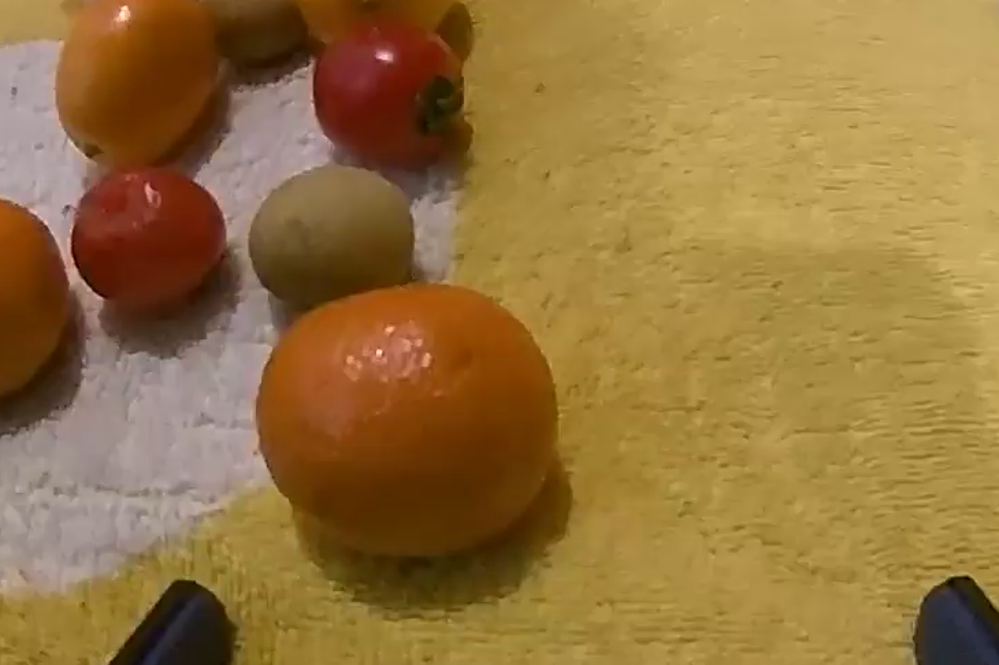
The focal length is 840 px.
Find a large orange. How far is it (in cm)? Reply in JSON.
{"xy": [403, 405], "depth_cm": 9.7}
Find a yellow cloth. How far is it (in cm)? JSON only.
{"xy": [873, 282], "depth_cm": 14.1}
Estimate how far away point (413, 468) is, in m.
0.10
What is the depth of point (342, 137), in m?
0.15
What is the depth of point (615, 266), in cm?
14.5
